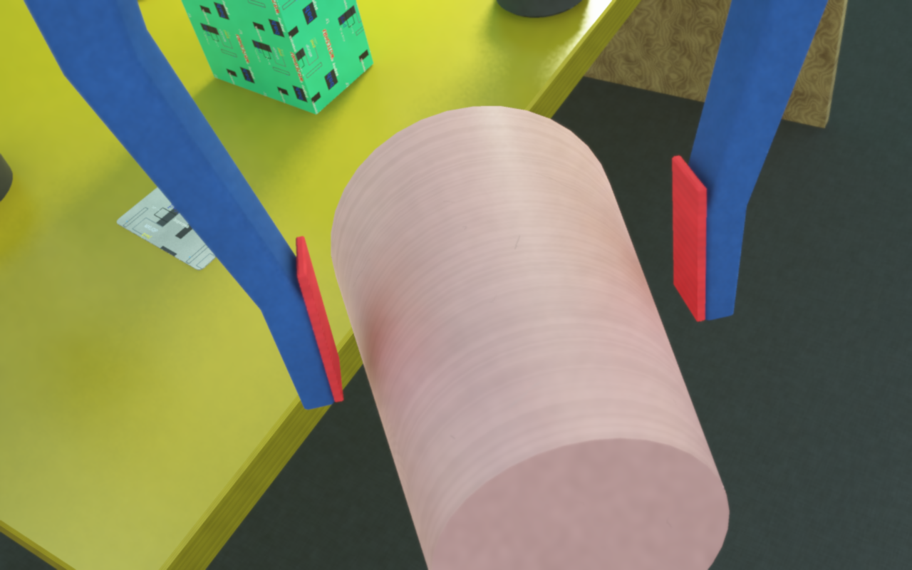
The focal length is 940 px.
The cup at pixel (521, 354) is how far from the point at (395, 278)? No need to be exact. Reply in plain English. The direct distance between the point at (395, 278) and the cup at pixel (521, 354) works out to 40 mm.
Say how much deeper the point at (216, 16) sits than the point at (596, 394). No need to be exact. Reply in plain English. From the viewpoint, the point at (216, 16) is farther than the point at (596, 394) by approximately 488 mm.
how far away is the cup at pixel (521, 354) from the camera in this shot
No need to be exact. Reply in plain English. By my estimate, the cup at pixel (521, 354) is 156 mm from the camera.
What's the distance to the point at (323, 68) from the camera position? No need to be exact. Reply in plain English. The point at (323, 68) lies at roughly 636 mm from the camera.
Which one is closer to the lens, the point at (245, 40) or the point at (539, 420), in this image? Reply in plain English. Between the point at (539, 420) and the point at (245, 40), the nearer to the camera turns out to be the point at (539, 420).
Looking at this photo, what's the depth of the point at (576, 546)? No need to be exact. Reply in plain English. The distance between the lens and the point at (576, 546) is 155 mm.
